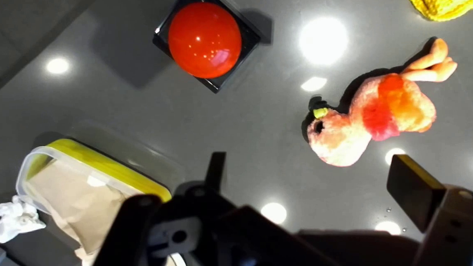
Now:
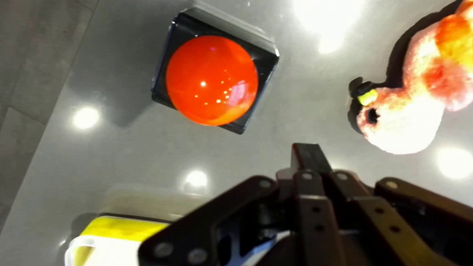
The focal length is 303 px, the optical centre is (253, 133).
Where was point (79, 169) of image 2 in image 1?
[64, 91]
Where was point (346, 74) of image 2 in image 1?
[311, 90]
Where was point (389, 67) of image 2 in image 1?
[343, 96]
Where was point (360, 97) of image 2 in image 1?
[314, 110]
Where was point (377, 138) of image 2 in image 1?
[317, 145]
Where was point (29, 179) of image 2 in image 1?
[14, 83]
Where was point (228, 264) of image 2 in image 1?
on the gripper
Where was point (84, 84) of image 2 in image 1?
[101, 20]
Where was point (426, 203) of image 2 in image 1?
on the gripper
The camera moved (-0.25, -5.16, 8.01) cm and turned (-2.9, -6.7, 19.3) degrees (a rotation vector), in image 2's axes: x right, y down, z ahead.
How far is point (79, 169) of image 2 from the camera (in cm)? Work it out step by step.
Same point in image 1: (64, 91)
Lens distortion: small
Corrected for the turn = (64, 91) rotated by (2.9, 6.7, -19.3) degrees = (104, 134)
Disparity in y = 134 − 169 = -35 px
Pixels from centre = 134 − 133 = 1 px
Depth = (focal length × move down − pixels from centre × move ahead) ÷ disparity = (303 × (-5.16) − 1 × 8.01) ÷ (-35) = (-1563.48 − 8.01) ÷ (-35) = -1571.49 ÷ (-35) = 44.9 cm
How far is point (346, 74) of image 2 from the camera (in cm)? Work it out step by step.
Same point in image 1: (311, 90)
Lens distortion: small
Corrected for the turn = (311, 90) rotated by (2.9, 6.7, -19.3) degrees = (328, 50)
Disparity in y = 50 − 74 = -24 px
Pixels from centre = 50 − 133 = -83 px
Depth = (focal length × move down − pixels from centre × move ahead) ÷ disparity = (303 × (-5.16) − (-83) × 8.01) ÷ (-24) = (-1563.48 − (-664.83)) ÷ (-24) = -898.65 ÷ (-24) = 37.4 cm
